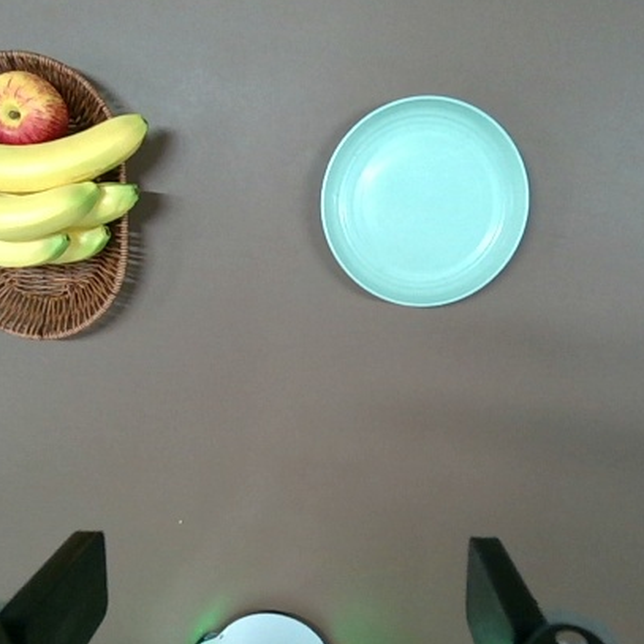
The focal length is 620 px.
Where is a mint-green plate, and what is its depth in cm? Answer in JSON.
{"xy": [424, 190], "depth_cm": 60.7}
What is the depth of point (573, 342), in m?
0.634
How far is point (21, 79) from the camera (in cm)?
54.9
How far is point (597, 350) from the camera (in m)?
0.634
